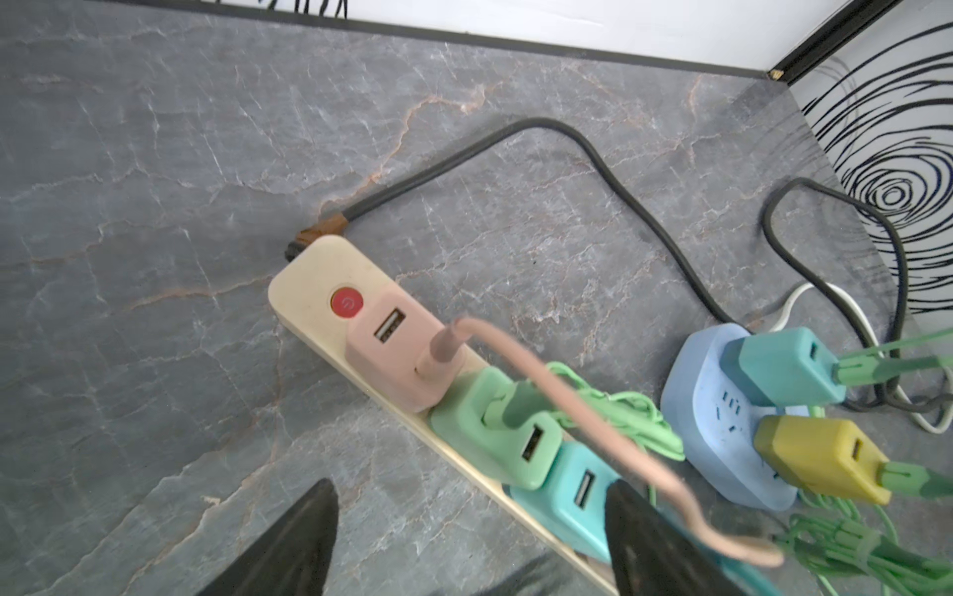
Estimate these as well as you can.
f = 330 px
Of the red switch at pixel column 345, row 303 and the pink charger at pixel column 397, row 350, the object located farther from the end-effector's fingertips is the red switch.
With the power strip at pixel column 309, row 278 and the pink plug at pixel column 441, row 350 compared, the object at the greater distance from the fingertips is the power strip.
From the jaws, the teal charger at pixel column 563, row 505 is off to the right as seen in the photo.
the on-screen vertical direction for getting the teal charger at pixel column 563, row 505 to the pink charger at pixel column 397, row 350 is up
